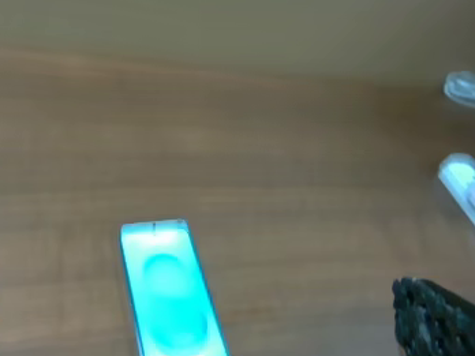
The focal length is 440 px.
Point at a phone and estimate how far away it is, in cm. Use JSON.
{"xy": [182, 345], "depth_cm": 35.1}
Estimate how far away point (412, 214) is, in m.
0.555
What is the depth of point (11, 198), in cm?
40.5
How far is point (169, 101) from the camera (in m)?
0.569
